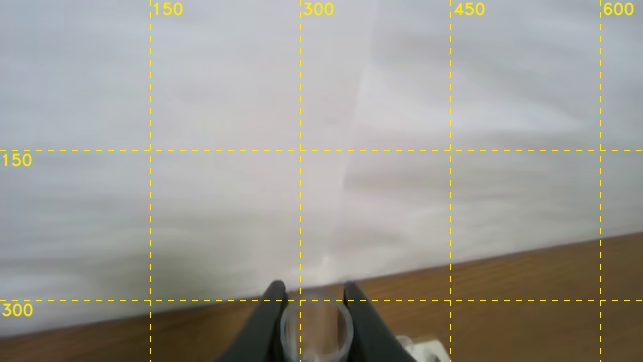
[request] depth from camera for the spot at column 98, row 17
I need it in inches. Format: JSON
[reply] {"value_in": 8.2}
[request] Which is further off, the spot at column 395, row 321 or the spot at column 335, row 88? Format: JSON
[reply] {"value": "spot at column 395, row 321"}
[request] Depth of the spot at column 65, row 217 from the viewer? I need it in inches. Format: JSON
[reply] {"value_in": 11.4}
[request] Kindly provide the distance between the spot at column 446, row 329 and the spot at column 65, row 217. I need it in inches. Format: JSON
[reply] {"value_in": 16.8}
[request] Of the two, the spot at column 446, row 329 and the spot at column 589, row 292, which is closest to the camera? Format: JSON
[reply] {"value": "spot at column 446, row 329"}
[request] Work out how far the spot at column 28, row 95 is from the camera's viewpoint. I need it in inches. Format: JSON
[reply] {"value_in": 8.8}
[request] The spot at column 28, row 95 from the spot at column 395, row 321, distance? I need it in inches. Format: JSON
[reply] {"value_in": 16.4}
